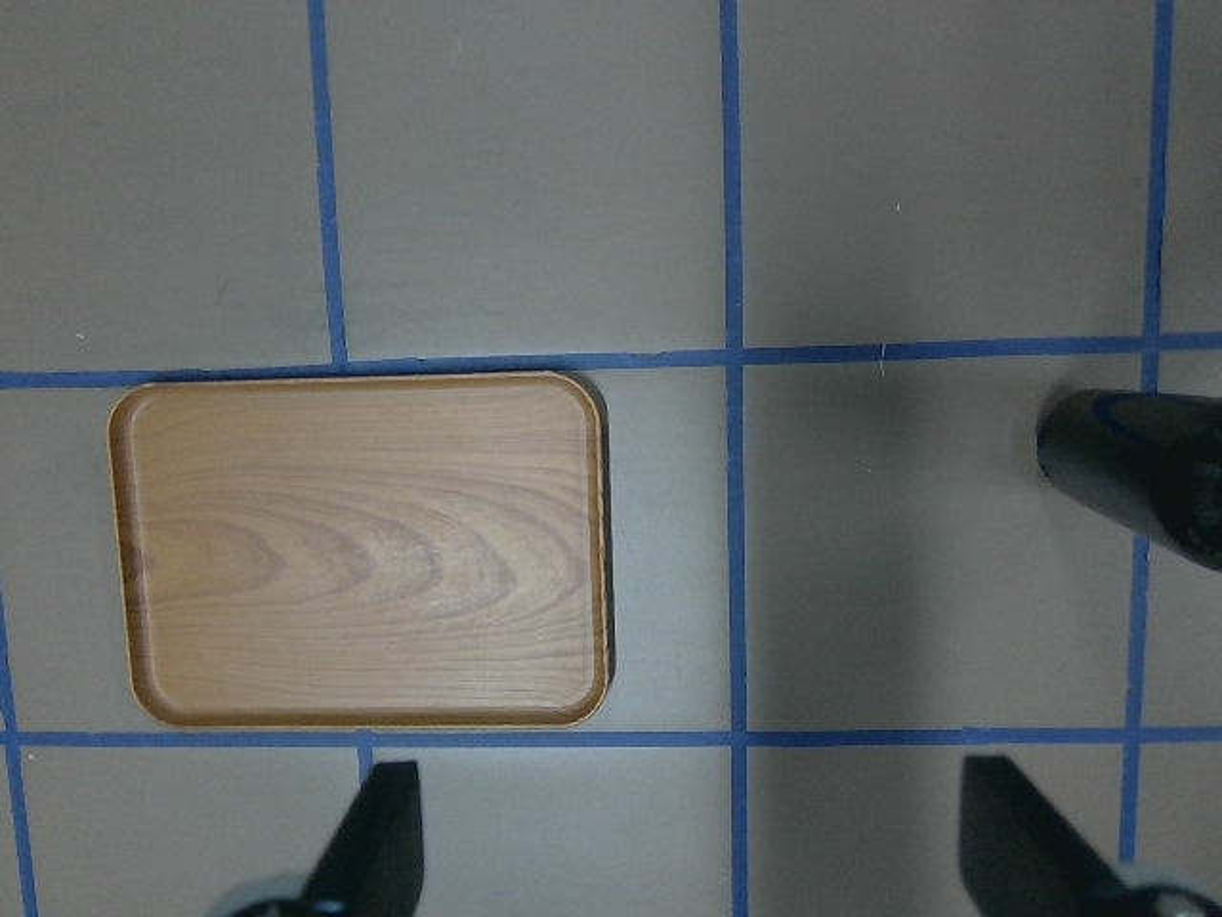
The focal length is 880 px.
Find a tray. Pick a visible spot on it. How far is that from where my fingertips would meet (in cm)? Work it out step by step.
Where the fingertips would meet: at (684, 778), depth ~ 16.0 cm
Tray: at (354, 553), depth ~ 55.6 cm
Forward = object depth - fingertip depth = 55.6 - 16.0 = 39.6 cm
Right of the fingertips ~ -17.9 cm
Down from the fingertips ~ 0.2 cm
Straight-line distance = sqrt(forward**2 + right**2 + down**2) = sqrt(39.6**2 + (-17.9)**2 + 0.2**2) = 43.5 cm
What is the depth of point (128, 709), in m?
0.580
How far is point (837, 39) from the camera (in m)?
0.505
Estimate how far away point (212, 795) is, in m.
0.584
